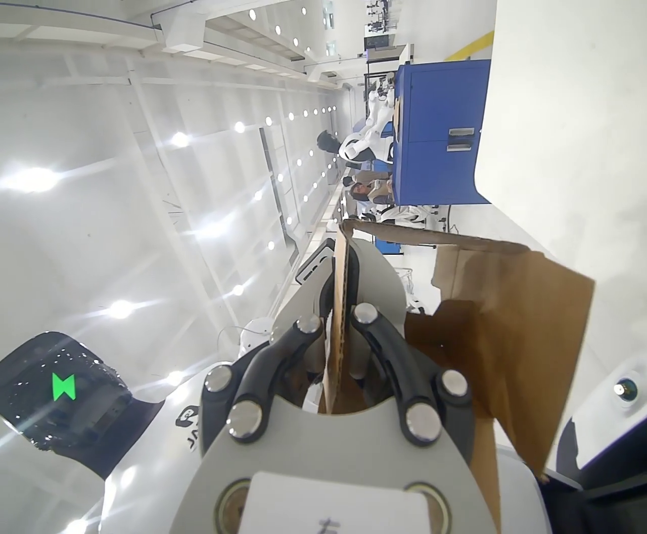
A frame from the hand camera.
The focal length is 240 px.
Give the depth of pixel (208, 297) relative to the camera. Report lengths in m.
4.50 meters.
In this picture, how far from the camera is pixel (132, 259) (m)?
3.48 meters.
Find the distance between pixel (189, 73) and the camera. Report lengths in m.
4.19 meters.
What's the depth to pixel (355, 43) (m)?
5.95 meters.
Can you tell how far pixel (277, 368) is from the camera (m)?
0.08 meters.
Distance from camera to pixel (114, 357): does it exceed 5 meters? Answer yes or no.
No.
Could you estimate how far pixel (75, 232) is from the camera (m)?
2.91 meters.
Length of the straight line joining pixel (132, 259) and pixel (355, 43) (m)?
7.00 meters.
